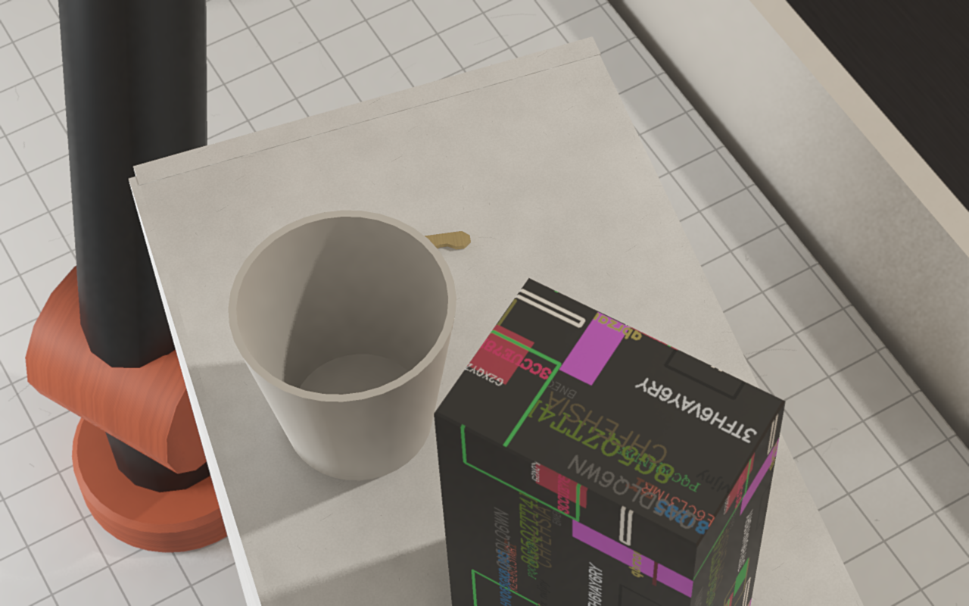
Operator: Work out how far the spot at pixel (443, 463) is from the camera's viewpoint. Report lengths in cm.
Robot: 70.8
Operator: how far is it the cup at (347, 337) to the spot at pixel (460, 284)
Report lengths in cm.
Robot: 5.8
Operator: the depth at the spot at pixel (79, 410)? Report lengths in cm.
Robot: 128.4
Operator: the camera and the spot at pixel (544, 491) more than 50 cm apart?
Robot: yes
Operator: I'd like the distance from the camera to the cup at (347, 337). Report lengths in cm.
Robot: 87.5
